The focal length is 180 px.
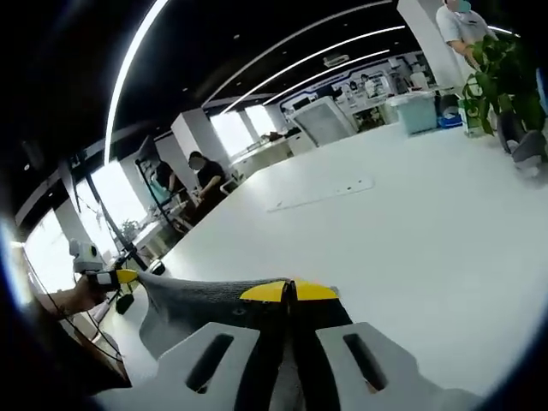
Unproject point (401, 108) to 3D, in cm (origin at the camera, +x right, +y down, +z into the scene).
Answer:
(39.9, -31.0, 46.8)

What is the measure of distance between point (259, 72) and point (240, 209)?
181.72 inches

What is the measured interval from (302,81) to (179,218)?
566.9cm

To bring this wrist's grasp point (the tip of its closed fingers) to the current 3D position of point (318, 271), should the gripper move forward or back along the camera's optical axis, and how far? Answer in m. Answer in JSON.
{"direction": "forward", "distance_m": 0.104}

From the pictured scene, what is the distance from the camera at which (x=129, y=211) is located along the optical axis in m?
3.113

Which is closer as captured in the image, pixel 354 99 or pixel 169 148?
pixel 354 99

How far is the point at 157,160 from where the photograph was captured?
144.8 centimetres

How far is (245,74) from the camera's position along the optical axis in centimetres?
359.8

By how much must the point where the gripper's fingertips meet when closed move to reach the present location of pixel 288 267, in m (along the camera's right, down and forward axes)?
(-0.006, 0.052, 0.140)

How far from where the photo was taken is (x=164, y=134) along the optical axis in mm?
3967

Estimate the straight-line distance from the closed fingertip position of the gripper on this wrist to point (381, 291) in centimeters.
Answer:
10.7

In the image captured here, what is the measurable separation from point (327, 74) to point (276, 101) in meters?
2.032

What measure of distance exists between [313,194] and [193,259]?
1.241ft

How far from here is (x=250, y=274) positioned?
292 mm

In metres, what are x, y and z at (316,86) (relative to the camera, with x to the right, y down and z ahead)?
(1.078, -3.835, 5.230)

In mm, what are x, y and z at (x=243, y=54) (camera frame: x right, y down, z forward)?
(-805, -2835, 2643)

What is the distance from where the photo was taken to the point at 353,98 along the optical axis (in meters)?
2.674

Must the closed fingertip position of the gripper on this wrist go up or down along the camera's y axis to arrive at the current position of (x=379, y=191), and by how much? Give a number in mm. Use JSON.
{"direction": "up", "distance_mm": 70}

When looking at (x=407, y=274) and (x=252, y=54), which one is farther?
(x=252, y=54)

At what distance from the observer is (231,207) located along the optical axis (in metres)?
0.723

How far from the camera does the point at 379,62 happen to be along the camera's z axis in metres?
4.085

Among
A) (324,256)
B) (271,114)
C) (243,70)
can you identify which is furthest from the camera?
(271,114)

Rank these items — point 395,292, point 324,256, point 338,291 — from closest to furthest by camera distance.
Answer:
point 395,292 < point 338,291 < point 324,256

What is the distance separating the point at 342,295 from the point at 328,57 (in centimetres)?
660.6

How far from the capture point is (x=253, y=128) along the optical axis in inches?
212.45

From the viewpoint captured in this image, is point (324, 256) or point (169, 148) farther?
point (169, 148)

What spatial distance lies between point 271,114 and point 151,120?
12.421 ft
